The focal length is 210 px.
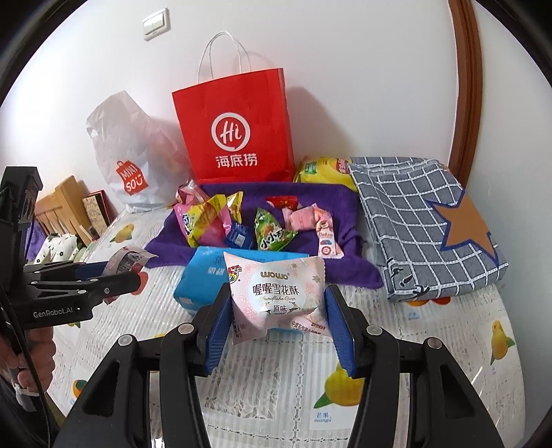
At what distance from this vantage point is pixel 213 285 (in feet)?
0.75

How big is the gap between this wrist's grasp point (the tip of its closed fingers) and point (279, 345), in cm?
13.3

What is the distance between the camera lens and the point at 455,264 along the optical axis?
24.8cm

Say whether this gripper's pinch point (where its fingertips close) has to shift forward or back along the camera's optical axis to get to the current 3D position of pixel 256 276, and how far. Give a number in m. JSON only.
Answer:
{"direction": "back", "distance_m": 0.024}

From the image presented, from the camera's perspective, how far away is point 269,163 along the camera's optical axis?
1.358 ft

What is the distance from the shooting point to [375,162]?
16.78 inches

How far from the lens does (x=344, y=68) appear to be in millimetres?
358

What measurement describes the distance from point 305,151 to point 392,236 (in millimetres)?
330

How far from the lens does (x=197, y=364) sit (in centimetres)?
6.0

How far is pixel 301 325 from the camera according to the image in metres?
0.10

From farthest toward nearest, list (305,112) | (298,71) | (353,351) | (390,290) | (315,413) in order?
(305,112), (298,71), (390,290), (315,413), (353,351)

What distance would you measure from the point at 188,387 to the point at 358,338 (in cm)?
6.1

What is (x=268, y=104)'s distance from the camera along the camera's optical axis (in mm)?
331

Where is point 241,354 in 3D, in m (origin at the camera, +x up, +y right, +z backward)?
(-0.141, -0.046, -0.219)

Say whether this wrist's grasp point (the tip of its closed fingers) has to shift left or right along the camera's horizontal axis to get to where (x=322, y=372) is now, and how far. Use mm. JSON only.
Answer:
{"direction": "right", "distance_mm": 45}

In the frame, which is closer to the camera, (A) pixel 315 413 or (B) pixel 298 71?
(A) pixel 315 413

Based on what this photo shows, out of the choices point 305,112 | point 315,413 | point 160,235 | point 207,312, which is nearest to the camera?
point 207,312

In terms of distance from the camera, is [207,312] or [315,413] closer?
[207,312]

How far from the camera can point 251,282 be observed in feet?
0.34

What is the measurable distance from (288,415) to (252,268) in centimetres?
17.4

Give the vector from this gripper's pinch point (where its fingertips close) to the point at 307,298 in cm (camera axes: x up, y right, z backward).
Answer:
(0.5, 1.2, 2.6)

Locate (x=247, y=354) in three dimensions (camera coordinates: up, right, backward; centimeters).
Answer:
(-14.0, -3.8, -21.9)

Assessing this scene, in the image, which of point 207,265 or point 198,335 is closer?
point 198,335

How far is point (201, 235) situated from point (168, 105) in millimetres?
416

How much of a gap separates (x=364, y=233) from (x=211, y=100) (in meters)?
0.38

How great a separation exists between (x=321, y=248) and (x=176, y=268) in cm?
24.1

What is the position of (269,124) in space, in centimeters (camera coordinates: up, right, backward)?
(20.6, -2.0, -35.9)
